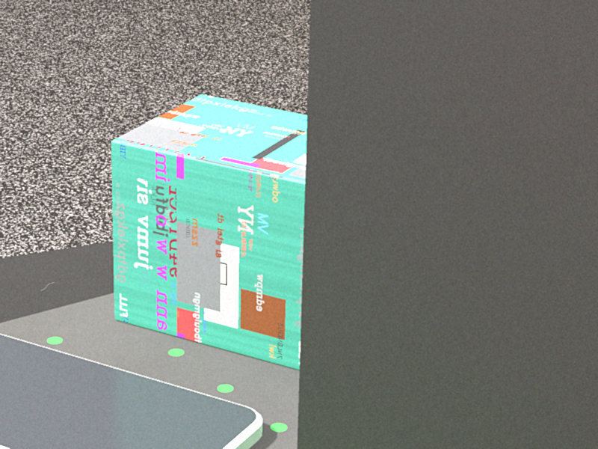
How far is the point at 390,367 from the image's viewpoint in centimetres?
37.2

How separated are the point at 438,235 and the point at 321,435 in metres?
0.081

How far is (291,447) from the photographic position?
569mm

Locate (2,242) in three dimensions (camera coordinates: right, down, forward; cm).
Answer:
(-46.3, 2.7, 255.0)

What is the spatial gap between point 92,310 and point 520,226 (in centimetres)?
36.7

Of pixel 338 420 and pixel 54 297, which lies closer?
pixel 338 420

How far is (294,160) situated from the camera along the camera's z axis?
2.003 feet

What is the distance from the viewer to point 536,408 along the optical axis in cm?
32.8

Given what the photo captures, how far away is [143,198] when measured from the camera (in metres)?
0.628

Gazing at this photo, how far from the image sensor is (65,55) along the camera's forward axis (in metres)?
3.461

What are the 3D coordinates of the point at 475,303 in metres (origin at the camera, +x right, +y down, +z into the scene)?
(0.037, 0.016, 0.339)

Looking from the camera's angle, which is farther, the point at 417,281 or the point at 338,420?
the point at 338,420

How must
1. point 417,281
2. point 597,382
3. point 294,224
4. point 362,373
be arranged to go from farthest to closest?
point 294,224, point 362,373, point 417,281, point 597,382

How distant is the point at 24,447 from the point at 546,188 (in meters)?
0.286

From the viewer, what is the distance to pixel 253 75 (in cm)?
337.1

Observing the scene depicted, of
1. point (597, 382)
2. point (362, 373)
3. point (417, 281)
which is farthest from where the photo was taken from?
point (362, 373)

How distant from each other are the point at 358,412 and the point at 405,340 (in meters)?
0.032

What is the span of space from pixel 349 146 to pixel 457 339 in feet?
0.173

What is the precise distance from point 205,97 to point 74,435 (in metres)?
0.176

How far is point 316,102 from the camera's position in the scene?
0.378m

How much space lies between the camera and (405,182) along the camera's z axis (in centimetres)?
35.3

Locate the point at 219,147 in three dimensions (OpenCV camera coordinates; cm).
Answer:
(-3.0, -2.9, 62.1)
